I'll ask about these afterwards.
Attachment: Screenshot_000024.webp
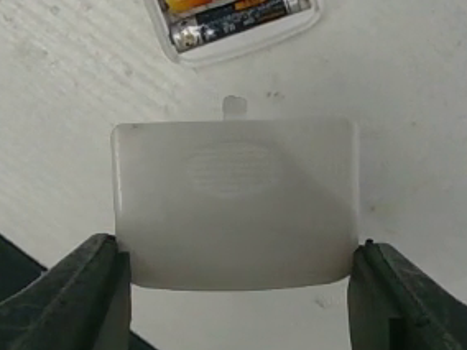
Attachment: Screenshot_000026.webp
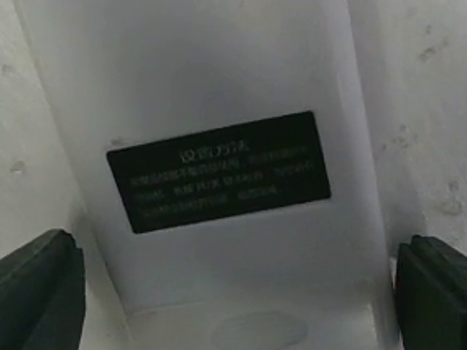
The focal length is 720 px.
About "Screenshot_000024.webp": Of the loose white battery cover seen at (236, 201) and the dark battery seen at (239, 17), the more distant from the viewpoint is the dark battery.
